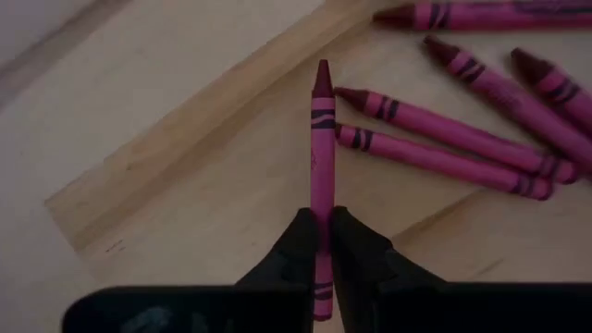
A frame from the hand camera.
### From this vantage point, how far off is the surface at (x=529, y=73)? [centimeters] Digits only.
10.4

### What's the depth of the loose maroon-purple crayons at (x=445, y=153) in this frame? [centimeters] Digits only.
11.0

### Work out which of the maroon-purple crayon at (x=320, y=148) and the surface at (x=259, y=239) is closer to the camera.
maroon-purple crayon at (x=320, y=148)

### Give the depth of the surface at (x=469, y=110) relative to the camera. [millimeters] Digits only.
113

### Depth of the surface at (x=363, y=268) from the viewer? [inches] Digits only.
2.5

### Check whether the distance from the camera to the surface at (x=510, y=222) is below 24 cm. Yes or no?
Yes

